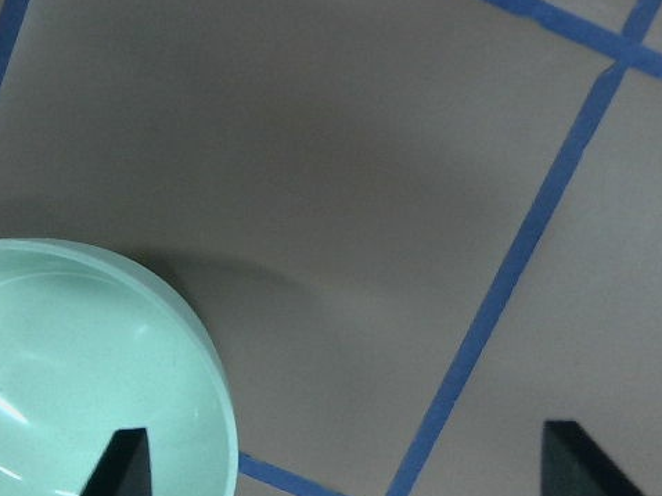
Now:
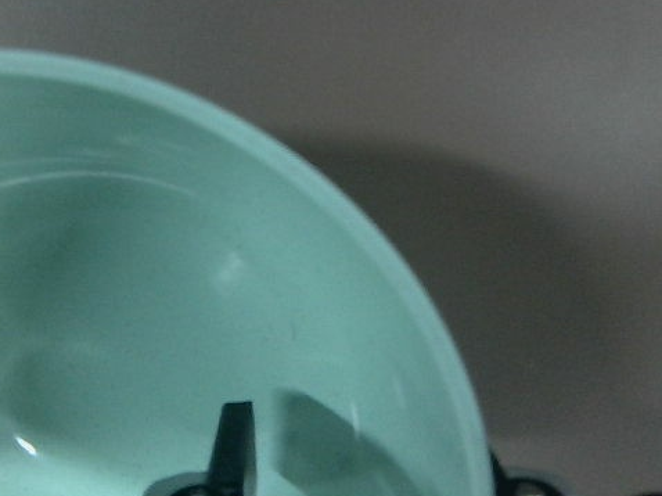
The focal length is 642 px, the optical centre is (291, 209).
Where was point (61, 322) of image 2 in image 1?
[37, 347]
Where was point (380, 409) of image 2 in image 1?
[213, 409]
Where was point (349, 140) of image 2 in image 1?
[212, 256]
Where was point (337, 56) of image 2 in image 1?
[207, 210]
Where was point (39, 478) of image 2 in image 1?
[15, 437]
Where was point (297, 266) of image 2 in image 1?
[175, 326]
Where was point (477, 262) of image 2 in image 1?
[280, 330]
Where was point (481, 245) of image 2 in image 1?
[282, 320]
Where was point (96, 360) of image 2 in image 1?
[55, 371]
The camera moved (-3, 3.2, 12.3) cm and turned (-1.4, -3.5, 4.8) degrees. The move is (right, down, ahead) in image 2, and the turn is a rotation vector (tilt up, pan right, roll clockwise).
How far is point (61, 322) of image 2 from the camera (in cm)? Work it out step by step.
Match in image 1: (37, 347)
Lens distortion: small
Corrected for the turn = (37, 347) rotated by (1.4, 3.5, -4.8) degrees = (94, 347)
Parallax in x = 94 − 61 = 33 px
Pixels from centre = 94 − 291 = -197 px
Depth = (focal length × move right − pixels from centre × move ahead) / parallax = (642 × (-3) − (-197) × 12.3) / 33 = (-1926 − (-2423.1)) / 33 = 497.1 / 33 = 15.1 cm
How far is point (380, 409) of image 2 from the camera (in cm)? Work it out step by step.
Match in image 1: (213, 409)
Lens distortion: small
Corrected for the turn = (213, 409) rotated by (1.4, 3.5, -4.8) degrees = (269, 395)
Parallax in x = 269 − 380 = -111 px
Pixels from centre = 269 − 291 = -22 px
Depth = (focal length × move right − pixels from centre × move ahead) / parallax = (642 × (-3) − (-22) × 12.3) / (-111) = (-1926 − (-270.6)) / (-111) = -1655.4 / (-111) = 14.9 cm
